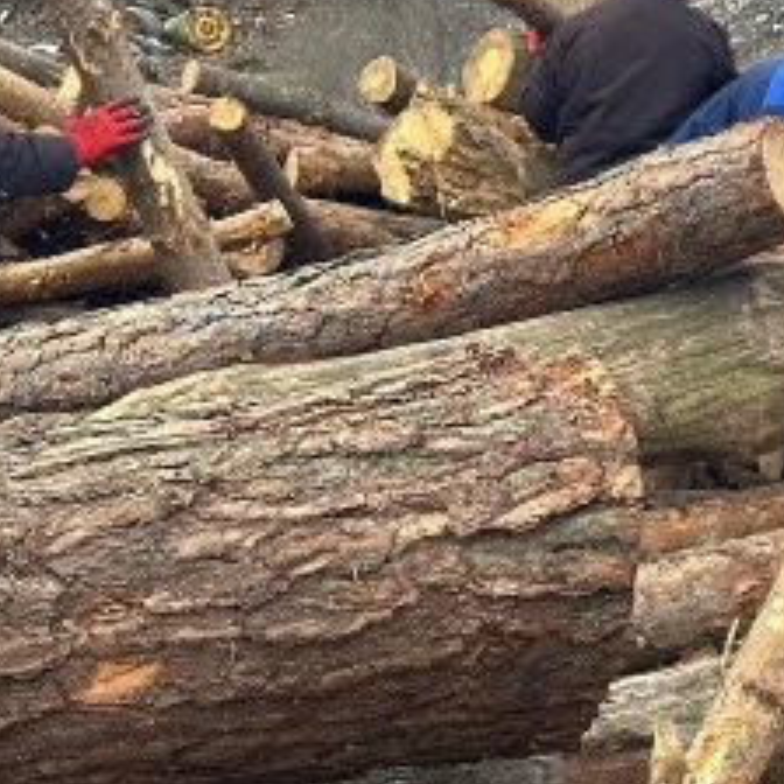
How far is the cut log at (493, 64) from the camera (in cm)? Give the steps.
Opposite edges: (504, 27), (504, 111)
Real size ≈ 29.7 cm
Apparent size = 111 - 27 = 84 px
Focal length ≈ 2150 px
Depth = focal length * real size / apparent size = 2150 * 29.7 / 84 = 760.2 cm
